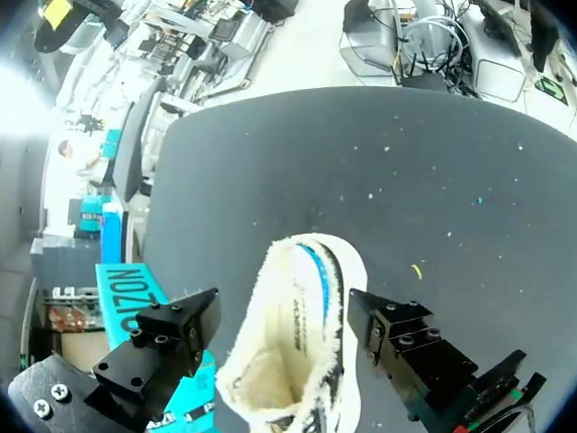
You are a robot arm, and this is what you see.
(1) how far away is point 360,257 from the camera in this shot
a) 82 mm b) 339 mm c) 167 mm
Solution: c
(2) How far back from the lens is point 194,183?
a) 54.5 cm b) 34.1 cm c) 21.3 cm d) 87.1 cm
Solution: b
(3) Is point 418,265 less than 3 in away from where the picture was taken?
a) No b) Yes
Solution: a
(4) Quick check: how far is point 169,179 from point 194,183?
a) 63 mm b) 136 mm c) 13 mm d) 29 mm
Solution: b
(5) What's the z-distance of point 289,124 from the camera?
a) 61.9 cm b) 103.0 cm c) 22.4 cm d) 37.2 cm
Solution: c
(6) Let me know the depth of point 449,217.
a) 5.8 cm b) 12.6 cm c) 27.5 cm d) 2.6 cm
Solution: b
